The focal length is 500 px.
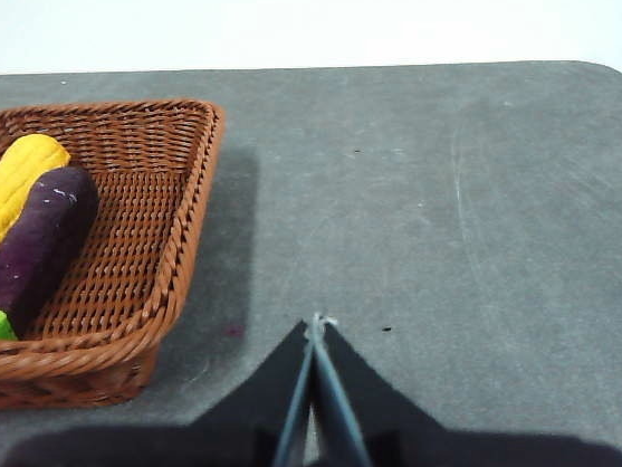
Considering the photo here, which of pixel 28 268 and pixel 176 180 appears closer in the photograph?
pixel 28 268

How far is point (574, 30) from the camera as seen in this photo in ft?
2.265

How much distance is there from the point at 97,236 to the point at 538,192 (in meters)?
0.347

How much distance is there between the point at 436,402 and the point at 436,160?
0.899ft

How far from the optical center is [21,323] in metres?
0.266

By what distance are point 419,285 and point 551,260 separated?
9.7 cm

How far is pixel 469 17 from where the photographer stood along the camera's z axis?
68.1cm

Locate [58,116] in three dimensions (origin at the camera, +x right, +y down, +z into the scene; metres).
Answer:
(-0.206, -0.095, 0.416)

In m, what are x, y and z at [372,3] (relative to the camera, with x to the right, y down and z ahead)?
(0.081, -0.304, 0.669)

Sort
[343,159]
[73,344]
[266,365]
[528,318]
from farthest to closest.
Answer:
[343,159]
[528,318]
[73,344]
[266,365]

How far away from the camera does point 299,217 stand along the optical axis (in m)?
0.395

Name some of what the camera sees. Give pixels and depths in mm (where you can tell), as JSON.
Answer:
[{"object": "purple eggplant", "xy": [41, 246], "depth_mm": 293}, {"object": "basket", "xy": [160, 258]}, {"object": "corn cob", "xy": [12, 186], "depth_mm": 342}]

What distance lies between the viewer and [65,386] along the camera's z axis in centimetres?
22.2

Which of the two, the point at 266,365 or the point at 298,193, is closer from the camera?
the point at 266,365

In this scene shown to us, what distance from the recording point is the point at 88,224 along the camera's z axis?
1.137ft

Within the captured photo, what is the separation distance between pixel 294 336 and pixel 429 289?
22.2 centimetres

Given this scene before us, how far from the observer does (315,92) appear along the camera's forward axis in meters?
0.636

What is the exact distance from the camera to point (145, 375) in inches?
9.85
